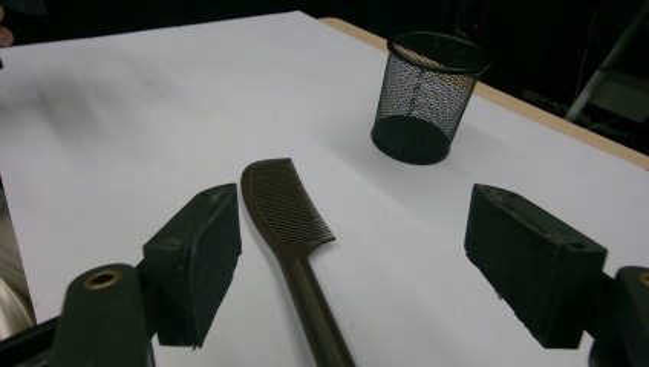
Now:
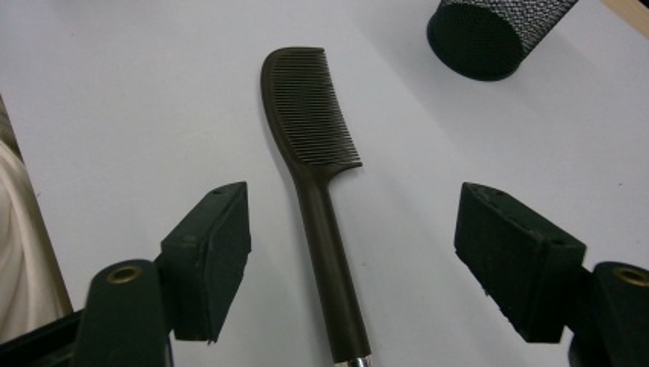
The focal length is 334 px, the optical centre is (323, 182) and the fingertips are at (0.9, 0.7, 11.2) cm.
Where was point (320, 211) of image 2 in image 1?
[303, 276]
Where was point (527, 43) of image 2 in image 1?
[449, 134]
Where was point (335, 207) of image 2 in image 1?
[318, 276]
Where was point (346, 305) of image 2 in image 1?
[334, 345]
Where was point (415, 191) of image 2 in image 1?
[386, 255]
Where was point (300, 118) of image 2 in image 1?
[278, 209]
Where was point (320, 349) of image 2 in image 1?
out of view
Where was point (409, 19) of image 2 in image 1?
[355, 130]
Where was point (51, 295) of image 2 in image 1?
out of view
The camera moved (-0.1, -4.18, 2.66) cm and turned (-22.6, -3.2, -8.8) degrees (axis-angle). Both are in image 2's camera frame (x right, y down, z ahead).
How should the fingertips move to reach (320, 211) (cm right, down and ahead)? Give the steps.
Same point in image 1: (303, 276)
Lens distortion: small
Corrected for the turn = (303, 276) rotated by (22.6, 3.2, 8.8) degrees = (318, 140)
Shift in y = 140 - 211 = -71 px
Pixels from centre = 140 - 182 = -42 px
Depth = (focal length · move down - pixels from centre · move ahead) / shift = (334 · (-4.18) - (-42) · 2.66) / (-71) = (-1396.12 - (-111.72)) / (-71) = -1284.4 / (-71) = 18.1 cm
Right of the camera = (x - centre x) · depth / focal length = (320 - 323) · 18.1 / 334 = -0.2 cm
Down from the camera = (y - centre y) · depth / focal length = (211 - 182) · 18.1 / 334 = 1.6 cm
Offset = (right, down, depth) - fingertips = (-0.2, 1.6, 18.1) - (0.9, 0.7, 11.2) = (-1.1, 0.9, 6.9) cm
Between the fingers? no
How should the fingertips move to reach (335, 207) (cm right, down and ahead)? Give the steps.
Same point in image 1: (318, 276)
Lens distortion: small
Corrected for the turn = (318, 276) rotated by (22.6, 3.2, 8.8) degrees = (333, 142)
Shift in y = 142 - 207 = -65 px
Pixels from centre = 142 - 182 = -40 px
Depth = (focal length · move down - pixels from centre · move ahead) / shift = (334 · (-4.18) - (-40) · 2.66) / (-65) = (-1396.12 - (-106.4)) / (-65) = -1289.72 / (-65) = 19.8 cm
Right of the camera = (x - centre x) · depth / focal length = (335 - 323) · 19.8 / 334 = 0.7 cm
Down from the camera = (y - centre y) · depth / focal length = (207 - 182) · 19.8 / 334 = 1.5 cm
Offset = (right, down, depth) - fingertips = (0.7, 1.5, 19.8) - (0.9, 0.7, 11.2) = (-0.2, 0.8, 8.6) cm
Between the fingers? no
